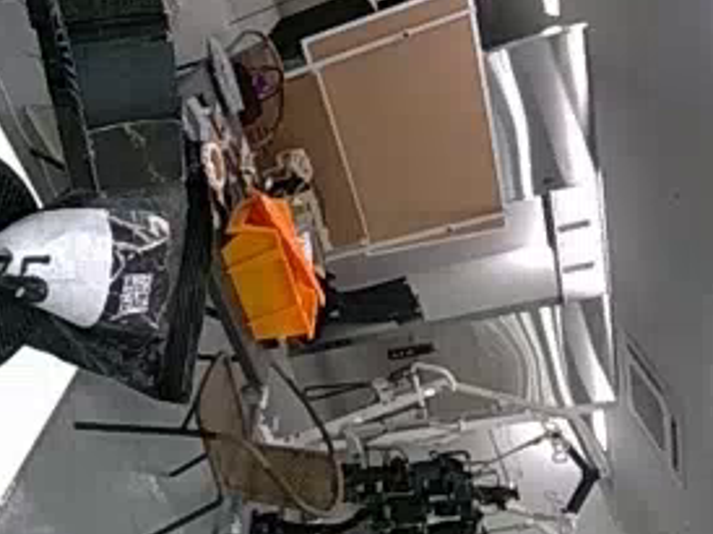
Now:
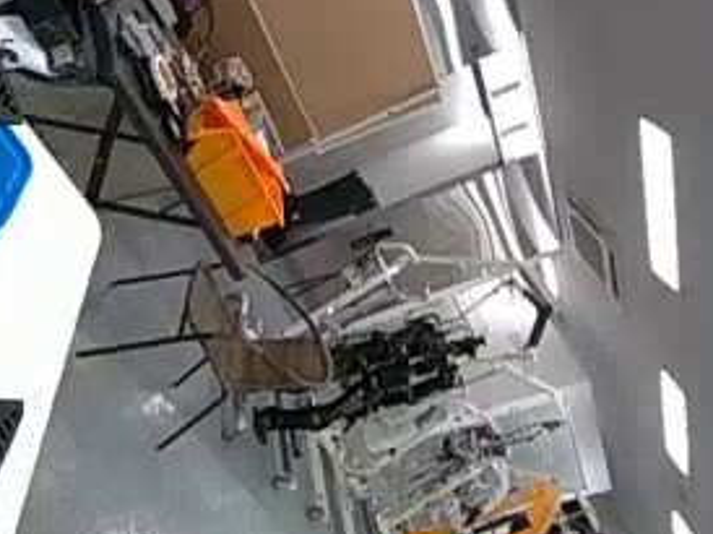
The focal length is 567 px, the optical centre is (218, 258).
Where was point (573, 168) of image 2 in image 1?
[639, 319]
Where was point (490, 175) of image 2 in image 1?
[547, 310]
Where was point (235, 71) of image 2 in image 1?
[297, 162]
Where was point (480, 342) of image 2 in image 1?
[512, 494]
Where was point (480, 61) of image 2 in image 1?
[551, 193]
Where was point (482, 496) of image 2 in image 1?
out of view
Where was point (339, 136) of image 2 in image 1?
[391, 243]
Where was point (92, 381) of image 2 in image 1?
[85, 456]
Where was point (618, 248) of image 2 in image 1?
[682, 415]
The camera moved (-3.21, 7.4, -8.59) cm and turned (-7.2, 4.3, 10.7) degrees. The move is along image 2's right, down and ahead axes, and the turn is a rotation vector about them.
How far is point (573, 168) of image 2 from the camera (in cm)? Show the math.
Same point in image 1: (639, 319)
Lens distortion: small
Corrected for the turn = (639, 319) rotated by (7.2, -4.3, -10.7) degrees = (575, 175)
Disparity in y = 175 - 168 = 7 px, too small to triangulate
Estimated depth ≈ 425.7 cm
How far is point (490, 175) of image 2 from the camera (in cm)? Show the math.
Same point in image 1: (547, 310)
Lens distortion: small
Corrected for the turn = (547, 310) rotated by (7.2, -4.3, -10.7) degrees = (491, 182)
Disparity in y = 182 - 175 = 7 px, too small to triangulate
Estimated depth ≈ 490.7 cm
